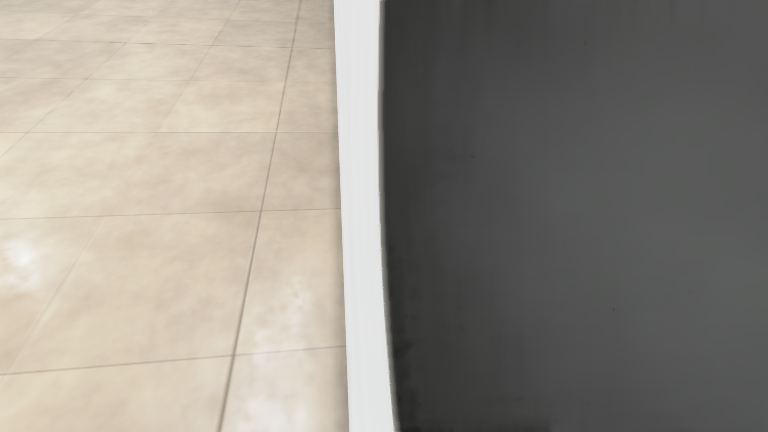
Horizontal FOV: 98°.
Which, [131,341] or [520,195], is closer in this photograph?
[520,195]

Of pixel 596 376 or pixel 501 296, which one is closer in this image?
pixel 596 376

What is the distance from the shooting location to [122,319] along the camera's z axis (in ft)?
2.595

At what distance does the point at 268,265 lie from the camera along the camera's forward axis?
0.922 m

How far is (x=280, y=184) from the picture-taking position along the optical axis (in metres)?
1.152

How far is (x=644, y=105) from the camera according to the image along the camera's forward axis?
0.298 feet

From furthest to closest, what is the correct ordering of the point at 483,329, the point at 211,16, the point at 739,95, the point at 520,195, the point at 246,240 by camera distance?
1. the point at 211,16
2. the point at 246,240
3. the point at 483,329
4. the point at 520,195
5. the point at 739,95

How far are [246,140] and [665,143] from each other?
4.587ft

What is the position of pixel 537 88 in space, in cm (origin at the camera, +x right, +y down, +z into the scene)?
(6.3, -5.3, 13.9)

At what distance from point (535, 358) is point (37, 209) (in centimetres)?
139.5

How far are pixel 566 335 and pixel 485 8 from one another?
16.9 centimetres

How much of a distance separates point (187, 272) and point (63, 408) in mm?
342

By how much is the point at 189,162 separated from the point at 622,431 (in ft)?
4.469

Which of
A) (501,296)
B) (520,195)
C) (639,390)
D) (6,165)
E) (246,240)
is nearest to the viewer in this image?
(639,390)

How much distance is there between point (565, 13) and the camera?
12.0 centimetres

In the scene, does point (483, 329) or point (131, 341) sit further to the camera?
point (131, 341)

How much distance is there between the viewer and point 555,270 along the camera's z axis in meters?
0.131

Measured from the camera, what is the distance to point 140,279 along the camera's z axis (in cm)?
86.6

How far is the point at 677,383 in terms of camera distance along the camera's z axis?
0.084 metres

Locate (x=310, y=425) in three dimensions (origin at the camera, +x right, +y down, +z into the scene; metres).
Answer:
(-0.146, 0.417, 0.670)

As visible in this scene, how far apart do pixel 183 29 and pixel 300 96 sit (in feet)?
3.671

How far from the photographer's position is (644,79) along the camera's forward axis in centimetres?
9.0

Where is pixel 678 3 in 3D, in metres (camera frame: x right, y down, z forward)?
(0.071, -0.051, 0.081)
